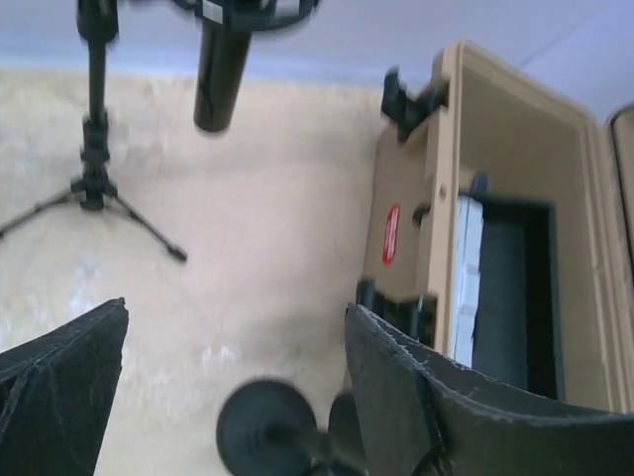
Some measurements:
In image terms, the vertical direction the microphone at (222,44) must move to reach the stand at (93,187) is down.
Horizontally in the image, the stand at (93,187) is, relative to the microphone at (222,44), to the left.
